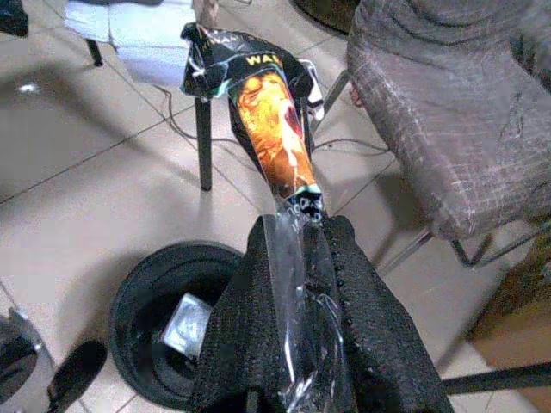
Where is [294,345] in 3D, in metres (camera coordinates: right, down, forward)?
(0.004, 0.026, 0.063)

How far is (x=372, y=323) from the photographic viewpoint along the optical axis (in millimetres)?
63

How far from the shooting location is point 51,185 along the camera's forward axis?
0.846 metres

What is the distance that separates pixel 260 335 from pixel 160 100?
109.3cm

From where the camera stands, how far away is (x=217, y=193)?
91.4 centimetres

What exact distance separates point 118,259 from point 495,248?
980 mm

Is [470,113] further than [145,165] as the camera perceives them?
No

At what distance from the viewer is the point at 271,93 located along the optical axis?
0.375ft

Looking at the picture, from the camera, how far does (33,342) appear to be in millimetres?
408

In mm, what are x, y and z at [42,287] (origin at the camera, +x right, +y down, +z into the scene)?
(-478, 178, 722)

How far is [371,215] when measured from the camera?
0.961 m

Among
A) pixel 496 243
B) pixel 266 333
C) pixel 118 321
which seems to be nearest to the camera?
pixel 266 333

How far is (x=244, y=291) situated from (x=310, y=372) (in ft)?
0.063

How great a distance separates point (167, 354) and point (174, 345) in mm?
27

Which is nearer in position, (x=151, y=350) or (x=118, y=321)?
(x=118, y=321)

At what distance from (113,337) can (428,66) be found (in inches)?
27.90

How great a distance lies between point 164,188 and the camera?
35.22 inches

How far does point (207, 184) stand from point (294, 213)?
82.7cm

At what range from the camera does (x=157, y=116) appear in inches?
39.88

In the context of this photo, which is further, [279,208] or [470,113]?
[470,113]

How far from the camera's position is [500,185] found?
52.9cm

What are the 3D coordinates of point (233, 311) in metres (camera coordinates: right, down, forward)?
(-0.008, 0.021, 0.067)

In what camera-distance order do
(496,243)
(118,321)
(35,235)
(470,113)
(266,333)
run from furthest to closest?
(496,243)
(35,235)
(470,113)
(118,321)
(266,333)
